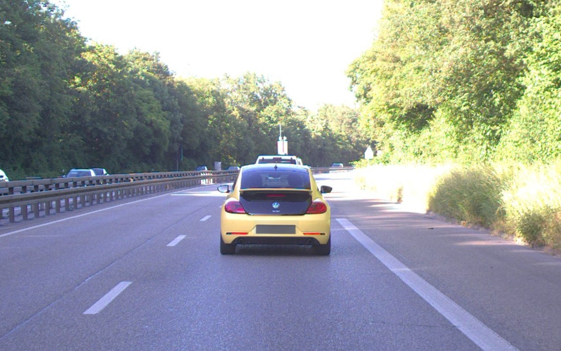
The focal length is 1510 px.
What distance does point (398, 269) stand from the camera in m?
21.3

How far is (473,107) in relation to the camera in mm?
66545

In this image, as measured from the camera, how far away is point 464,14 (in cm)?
5361

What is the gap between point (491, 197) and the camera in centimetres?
3500

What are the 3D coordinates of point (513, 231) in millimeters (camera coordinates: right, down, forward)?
(4945, 1180, 31966)

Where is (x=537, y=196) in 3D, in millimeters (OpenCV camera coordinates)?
(4857, 389, 28521)

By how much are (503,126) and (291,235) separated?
34885mm

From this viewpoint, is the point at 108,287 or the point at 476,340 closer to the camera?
the point at 476,340

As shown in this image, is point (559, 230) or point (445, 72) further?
point (445, 72)

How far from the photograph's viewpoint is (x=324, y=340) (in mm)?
12846

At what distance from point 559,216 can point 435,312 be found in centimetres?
1238

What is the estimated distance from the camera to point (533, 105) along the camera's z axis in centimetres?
5137

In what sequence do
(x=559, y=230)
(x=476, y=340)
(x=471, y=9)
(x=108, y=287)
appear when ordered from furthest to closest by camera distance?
(x=471, y=9)
(x=559, y=230)
(x=108, y=287)
(x=476, y=340)

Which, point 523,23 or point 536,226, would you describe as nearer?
point 536,226

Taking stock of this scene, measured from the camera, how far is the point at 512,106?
5719 centimetres

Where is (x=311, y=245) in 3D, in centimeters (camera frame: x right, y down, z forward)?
(47, 105, 2278)

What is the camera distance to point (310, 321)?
47.0ft

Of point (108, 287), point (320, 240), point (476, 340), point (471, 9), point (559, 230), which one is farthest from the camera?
point (471, 9)

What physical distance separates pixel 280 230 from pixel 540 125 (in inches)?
1084

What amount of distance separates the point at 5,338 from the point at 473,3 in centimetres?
3985

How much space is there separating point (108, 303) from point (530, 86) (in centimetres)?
4007

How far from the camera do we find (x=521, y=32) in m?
52.1

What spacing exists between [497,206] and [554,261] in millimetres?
10800
